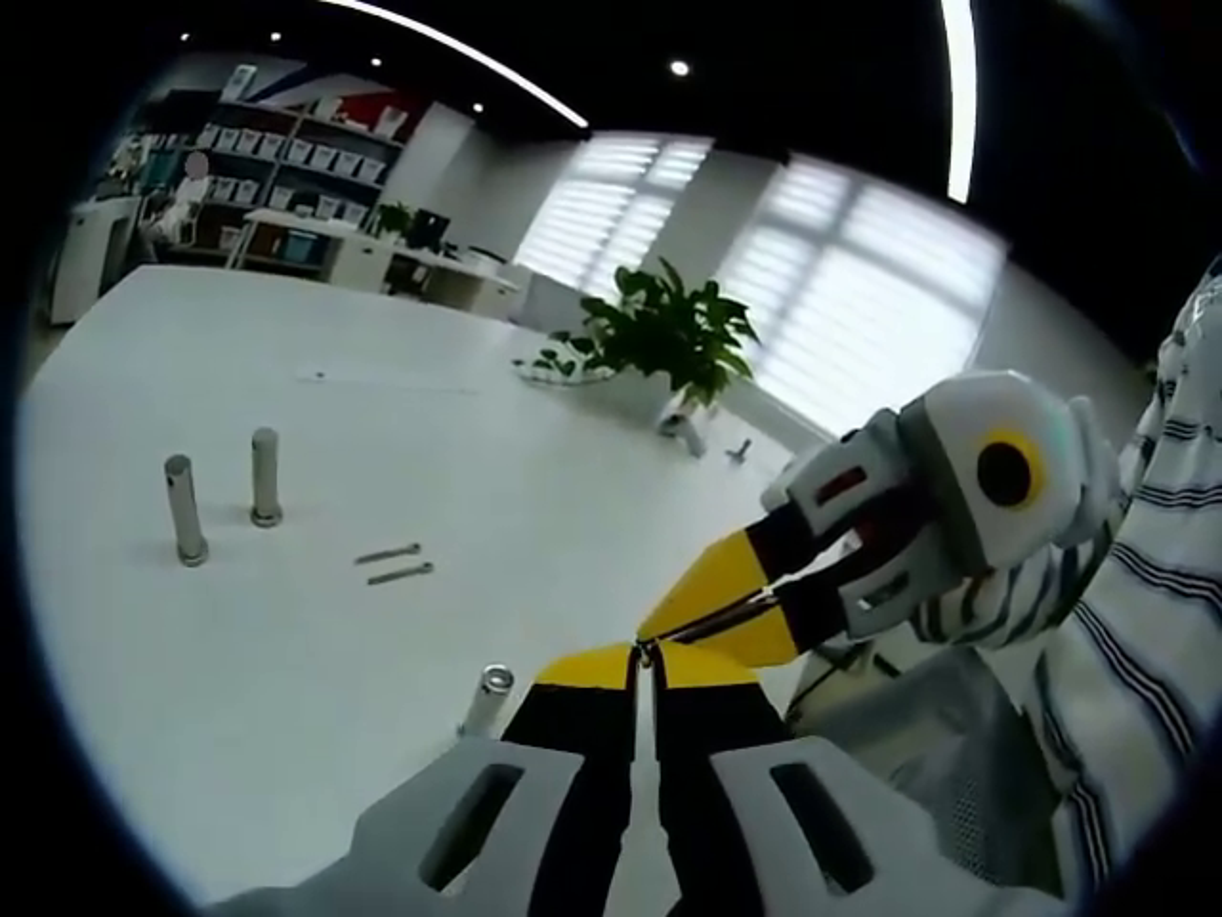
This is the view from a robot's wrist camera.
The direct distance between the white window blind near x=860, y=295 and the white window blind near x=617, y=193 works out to 235.7 centimetres.
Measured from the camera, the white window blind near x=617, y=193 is 309.2 centimetres away.
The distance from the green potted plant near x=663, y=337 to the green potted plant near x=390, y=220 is 289.8 centimetres.
